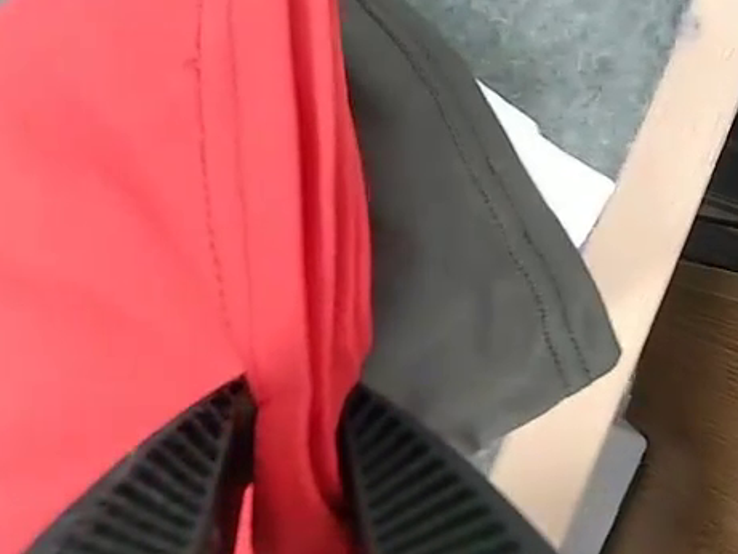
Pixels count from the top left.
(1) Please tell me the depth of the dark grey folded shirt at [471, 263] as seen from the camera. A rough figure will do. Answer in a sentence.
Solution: The depth is 237 mm.
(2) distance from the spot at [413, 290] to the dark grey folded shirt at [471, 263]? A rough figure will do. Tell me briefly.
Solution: Estimated: 21 mm.
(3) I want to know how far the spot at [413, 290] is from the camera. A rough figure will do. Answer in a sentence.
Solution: The camera is 239 mm from the spot at [413, 290].
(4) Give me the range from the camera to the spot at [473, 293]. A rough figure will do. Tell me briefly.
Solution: Roughly 239 mm.
